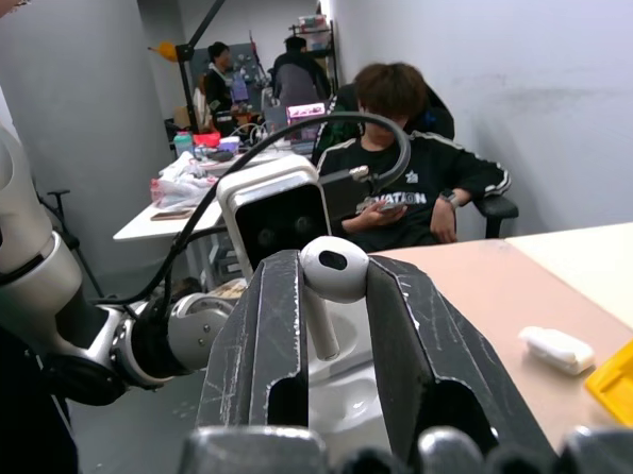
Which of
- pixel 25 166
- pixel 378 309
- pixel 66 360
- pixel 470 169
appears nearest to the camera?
pixel 378 309

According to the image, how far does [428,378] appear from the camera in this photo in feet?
0.198

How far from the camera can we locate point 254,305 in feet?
0.235

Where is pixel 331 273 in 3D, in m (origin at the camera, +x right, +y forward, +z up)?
(0.003, 0.096, -0.008)

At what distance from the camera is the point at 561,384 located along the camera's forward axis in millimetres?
353

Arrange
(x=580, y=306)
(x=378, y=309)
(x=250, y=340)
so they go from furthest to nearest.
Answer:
(x=580, y=306) > (x=378, y=309) > (x=250, y=340)

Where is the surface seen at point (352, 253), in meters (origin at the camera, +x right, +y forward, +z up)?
(0.008, 0.098, -0.004)

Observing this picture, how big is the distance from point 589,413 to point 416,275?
13.12 inches

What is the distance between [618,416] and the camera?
0.285 m

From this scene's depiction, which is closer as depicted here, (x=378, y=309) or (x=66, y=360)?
(x=378, y=309)

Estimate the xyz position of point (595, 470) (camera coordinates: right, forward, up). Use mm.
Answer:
(28, 43, -24)

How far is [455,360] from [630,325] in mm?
463

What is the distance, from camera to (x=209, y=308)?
0.865 ft

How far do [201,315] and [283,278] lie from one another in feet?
0.656

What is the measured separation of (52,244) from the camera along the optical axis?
27.2 centimetres

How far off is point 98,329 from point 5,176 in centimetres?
13.3

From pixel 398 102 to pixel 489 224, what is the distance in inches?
15.73

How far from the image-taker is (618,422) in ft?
0.945

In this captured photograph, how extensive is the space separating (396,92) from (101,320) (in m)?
0.995

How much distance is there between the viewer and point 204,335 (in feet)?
0.873

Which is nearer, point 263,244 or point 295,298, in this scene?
point 295,298

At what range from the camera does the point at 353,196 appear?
205mm

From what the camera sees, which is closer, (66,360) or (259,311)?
(259,311)
